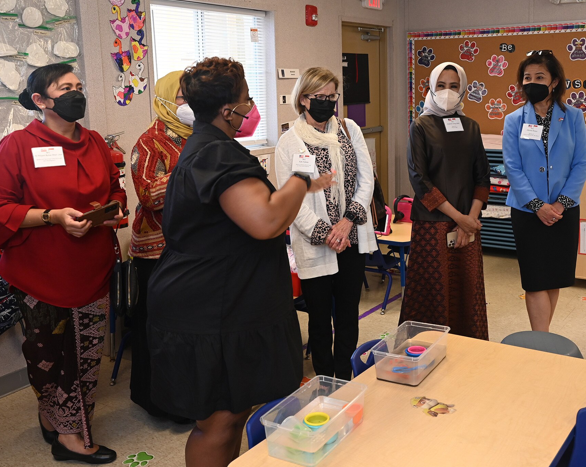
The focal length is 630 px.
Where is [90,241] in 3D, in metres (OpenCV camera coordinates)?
(-0.89, 0.03, 2.75)

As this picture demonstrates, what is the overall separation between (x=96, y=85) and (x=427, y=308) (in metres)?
2.41

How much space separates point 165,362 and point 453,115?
223cm

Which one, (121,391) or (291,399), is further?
(121,391)

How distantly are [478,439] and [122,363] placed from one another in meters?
2.87

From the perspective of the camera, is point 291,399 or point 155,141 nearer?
point 291,399

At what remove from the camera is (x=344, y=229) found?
299 centimetres

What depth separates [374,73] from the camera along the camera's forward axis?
23.1 feet

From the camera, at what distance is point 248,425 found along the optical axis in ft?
5.60

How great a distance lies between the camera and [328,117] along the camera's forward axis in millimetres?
3027

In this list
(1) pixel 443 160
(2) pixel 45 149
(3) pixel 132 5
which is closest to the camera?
(2) pixel 45 149

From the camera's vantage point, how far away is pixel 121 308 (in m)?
2.83

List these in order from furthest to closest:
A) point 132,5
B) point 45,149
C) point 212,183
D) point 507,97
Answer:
1. point 507,97
2. point 132,5
3. point 45,149
4. point 212,183

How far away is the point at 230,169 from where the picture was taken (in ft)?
5.77

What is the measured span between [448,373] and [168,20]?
3.56 meters

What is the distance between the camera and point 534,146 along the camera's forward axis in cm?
342

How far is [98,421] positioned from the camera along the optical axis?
326 centimetres

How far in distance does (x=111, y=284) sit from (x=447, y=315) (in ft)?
5.94

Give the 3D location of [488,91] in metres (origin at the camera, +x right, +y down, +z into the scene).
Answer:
(2.04, -1.48, 6.59)

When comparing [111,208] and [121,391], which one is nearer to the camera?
[111,208]

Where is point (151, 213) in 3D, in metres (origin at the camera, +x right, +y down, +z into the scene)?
(-0.68, -0.09, 3.02)

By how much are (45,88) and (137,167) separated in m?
0.51

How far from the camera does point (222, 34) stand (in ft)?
16.6
